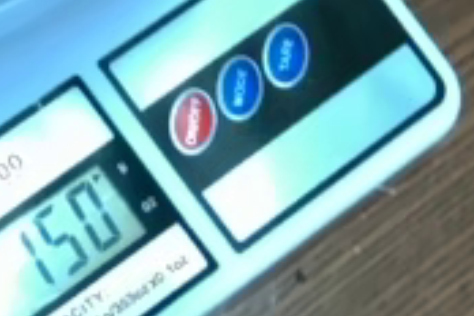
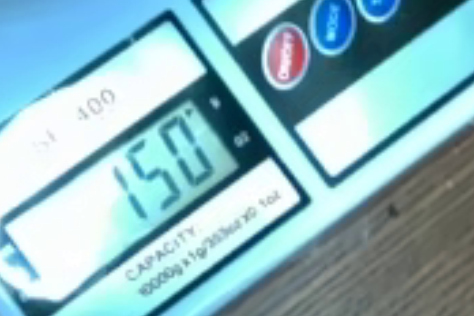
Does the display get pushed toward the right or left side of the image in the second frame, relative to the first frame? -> right
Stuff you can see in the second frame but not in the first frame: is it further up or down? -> down
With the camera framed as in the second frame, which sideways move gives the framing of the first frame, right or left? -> right
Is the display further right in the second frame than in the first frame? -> yes
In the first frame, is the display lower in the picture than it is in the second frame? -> yes
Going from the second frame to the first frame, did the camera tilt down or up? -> up
